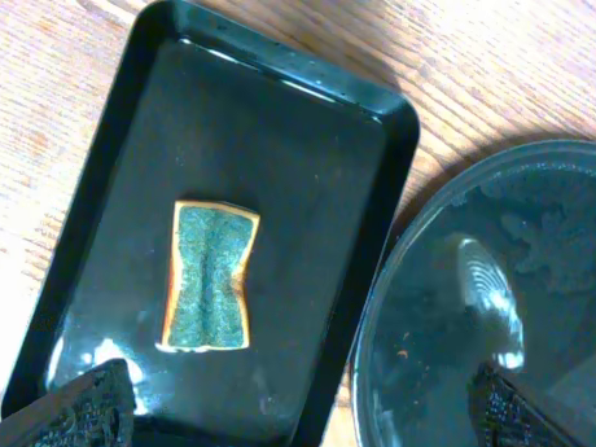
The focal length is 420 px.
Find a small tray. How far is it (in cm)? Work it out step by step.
Location: (242, 125)
Opposite edges: (73, 202), (364, 304)
Apparent span = sqrt((364 - 73)^2 + (304 - 202)^2) = 308 px
Physical span: about 19.4 cm
Distance from the camera = focal length * physical span / apparent span = 420 * 19.4 / 308 = 26.5 cm
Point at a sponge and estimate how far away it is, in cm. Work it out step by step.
Location: (214, 226)
Opposite edges: (203, 350), (214, 202)
Apparent span = sqrt((214 - 203)^2 + (350 - 202)^2) = 148 px
Physical span: about 9.4 cm
Distance from the camera = focal length * physical span / apparent span = 420 * 9.4 / 148 = 26.7 cm
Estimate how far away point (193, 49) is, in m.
0.280
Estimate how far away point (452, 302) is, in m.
0.329
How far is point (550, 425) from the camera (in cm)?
6.7
